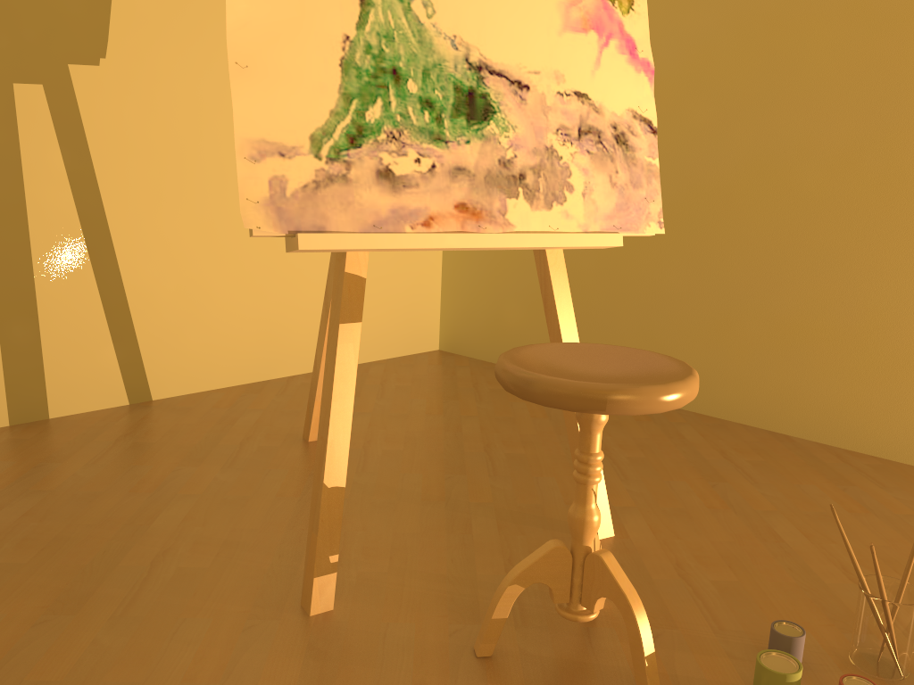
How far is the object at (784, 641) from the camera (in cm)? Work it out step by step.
Endpoints: (773, 622), (801, 662)
Physical span ≈ 9.1 cm
Span in the image = √((801 − 773)² + (662 − 622)²) = 49 px
Focal length ≈ 790 px
Depth = focal length × physical span ÷ span in the image = 790 × 9.1 ÷ 49 = 146.7 cm
